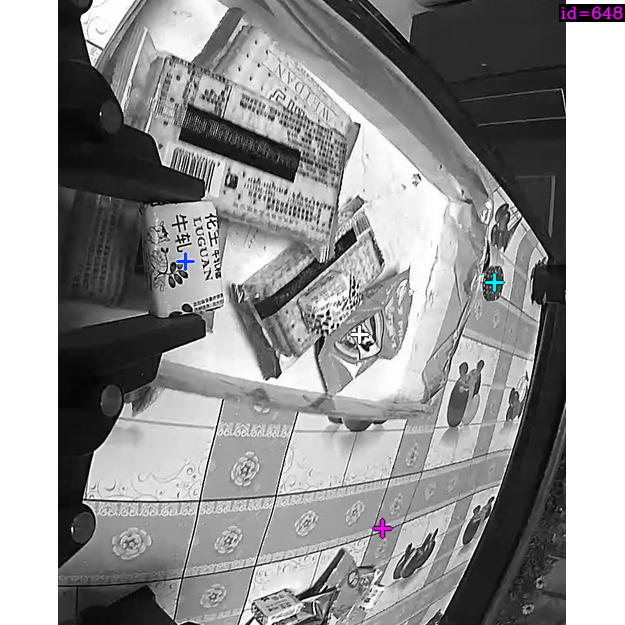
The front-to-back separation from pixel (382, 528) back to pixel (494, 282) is 68 mm.
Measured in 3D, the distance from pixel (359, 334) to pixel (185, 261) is 174 mm.
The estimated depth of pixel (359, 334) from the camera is 271 mm.
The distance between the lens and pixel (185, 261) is 111 mm.
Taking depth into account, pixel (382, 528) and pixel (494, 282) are 278 mm apart.
